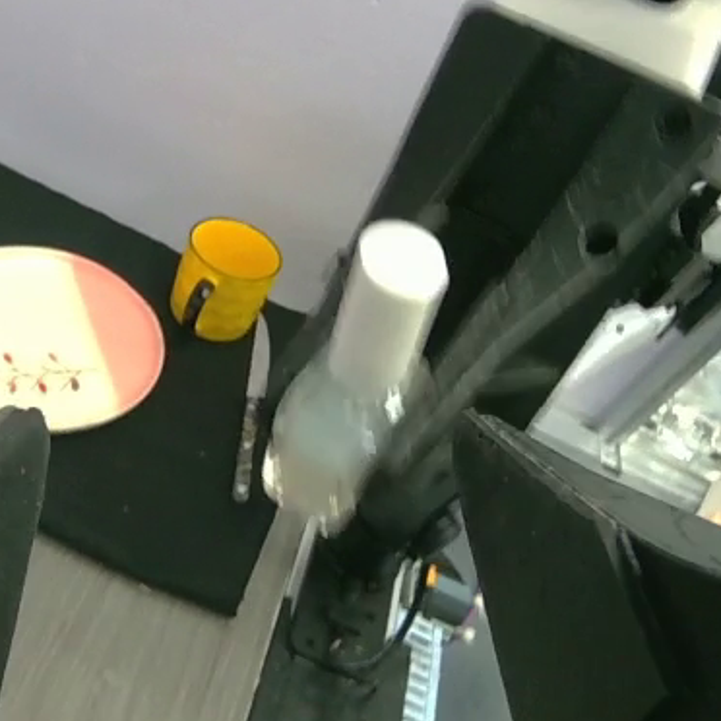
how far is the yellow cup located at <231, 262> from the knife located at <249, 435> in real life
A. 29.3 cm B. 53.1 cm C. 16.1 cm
C

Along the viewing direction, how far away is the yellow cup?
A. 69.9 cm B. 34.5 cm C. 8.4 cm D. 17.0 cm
A

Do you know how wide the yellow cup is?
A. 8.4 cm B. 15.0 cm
A

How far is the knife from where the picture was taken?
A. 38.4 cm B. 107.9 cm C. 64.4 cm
C

